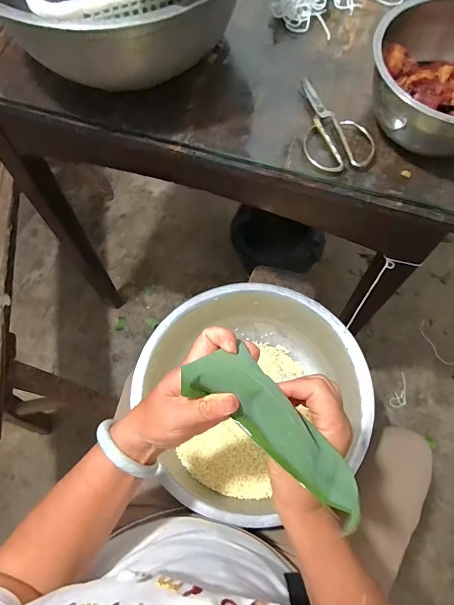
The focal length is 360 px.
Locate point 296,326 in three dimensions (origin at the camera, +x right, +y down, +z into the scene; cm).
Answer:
(12.2, 4.4, 62.3)

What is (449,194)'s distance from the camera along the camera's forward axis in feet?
1.40

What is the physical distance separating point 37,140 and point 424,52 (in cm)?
56.0

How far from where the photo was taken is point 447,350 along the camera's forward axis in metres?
1.15

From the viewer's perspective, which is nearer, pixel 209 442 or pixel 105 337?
pixel 209 442

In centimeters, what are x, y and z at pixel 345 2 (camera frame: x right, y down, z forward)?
(16.7, -42.0, 53.9)

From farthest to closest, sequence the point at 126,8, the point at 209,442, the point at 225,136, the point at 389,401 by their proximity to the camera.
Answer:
1. the point at 389,401
2. the point at 209,442
3. the point at 225,136
4. the point at 126,8

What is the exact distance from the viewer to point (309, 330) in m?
0.61

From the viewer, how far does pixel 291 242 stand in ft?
3.31

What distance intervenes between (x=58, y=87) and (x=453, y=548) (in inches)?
52.36

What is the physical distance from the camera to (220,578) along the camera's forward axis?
12.93 inches

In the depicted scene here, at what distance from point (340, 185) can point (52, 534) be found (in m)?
0.48

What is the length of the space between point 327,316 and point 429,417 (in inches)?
28.94

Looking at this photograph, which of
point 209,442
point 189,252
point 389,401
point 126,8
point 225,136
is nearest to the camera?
point 126,8

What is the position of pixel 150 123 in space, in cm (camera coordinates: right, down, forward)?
(-9.3, -21.7, 45.8)

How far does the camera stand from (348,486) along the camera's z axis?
9.71 inches

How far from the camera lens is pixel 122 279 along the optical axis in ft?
4.09

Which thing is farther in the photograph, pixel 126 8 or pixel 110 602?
pixel 126 8

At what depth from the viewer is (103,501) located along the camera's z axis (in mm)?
336

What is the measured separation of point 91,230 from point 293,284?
0.86 m

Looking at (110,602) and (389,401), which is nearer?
(110,602)

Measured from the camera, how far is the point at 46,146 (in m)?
0.62

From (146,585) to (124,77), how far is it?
514 mm
